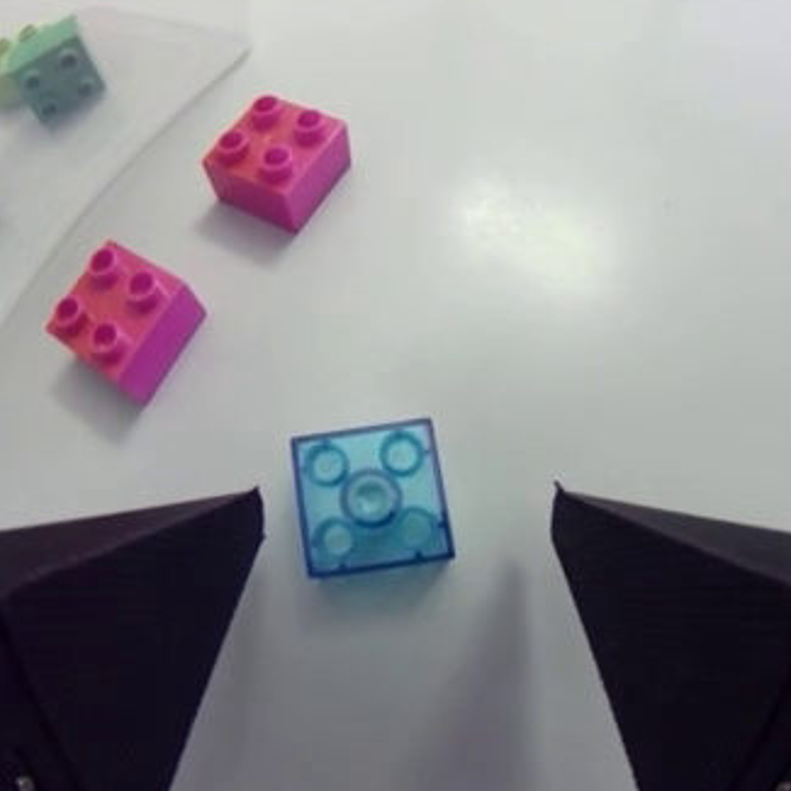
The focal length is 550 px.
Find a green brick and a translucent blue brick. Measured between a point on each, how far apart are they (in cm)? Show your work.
Green brick: at (57, 76), depth ≈ 16.2 cm
Translucent blue brick: at (366, 470), depth ≈ 11.6 cm
Offset in the image plane ≈ 18.4 cm
Depth offset = 16.2 - 11.6 = 4.6 cm
Distance = sqrt(offset in the image plane^2 + depth offset^2) = sqrt(18.4^2 + 4.6^2) = 19.0 cm
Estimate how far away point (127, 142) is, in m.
0.174
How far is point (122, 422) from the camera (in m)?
0.138
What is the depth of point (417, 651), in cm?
11.9
